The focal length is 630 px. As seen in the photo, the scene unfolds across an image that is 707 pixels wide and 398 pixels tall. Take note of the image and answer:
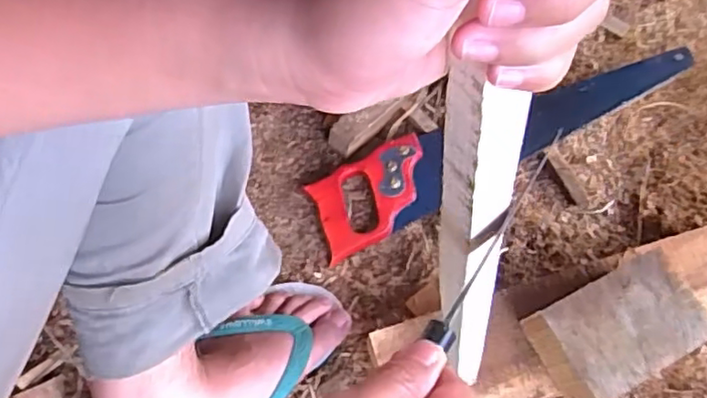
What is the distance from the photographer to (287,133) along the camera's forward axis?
0.712 m

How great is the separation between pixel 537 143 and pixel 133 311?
449 mm

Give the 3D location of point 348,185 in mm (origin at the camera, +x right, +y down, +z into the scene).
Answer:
(-5, -15, 681)

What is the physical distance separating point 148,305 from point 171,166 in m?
0.110

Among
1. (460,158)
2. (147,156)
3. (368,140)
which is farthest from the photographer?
(368,140)

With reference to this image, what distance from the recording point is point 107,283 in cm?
42.0

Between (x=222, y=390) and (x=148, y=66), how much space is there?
1.138 feet

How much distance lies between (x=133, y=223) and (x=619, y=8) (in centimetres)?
62.8

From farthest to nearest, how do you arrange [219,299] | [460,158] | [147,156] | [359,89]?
[219,299] → [147,156] → [460,158] → [359,89]

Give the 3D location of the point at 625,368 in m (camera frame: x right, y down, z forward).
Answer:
(0.207, 0.129, 0.478)

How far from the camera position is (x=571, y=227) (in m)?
0.642

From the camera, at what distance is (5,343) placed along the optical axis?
357 millimetres

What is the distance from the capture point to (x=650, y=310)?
491 millimetres

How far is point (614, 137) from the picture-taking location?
2.280ft

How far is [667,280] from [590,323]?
7.5cm

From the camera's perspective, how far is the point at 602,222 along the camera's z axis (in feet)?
2.123

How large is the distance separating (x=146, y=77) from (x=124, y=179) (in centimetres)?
16.5

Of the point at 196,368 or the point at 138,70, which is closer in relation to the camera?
the point at 138,70

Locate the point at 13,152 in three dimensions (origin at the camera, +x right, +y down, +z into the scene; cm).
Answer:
(-16.8, -2.3, 31.3)

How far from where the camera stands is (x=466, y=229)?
319 mm

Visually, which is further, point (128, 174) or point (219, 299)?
point (219, 299)

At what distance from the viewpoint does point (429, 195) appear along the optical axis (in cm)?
65.6

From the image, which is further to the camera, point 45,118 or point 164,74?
point 45,118
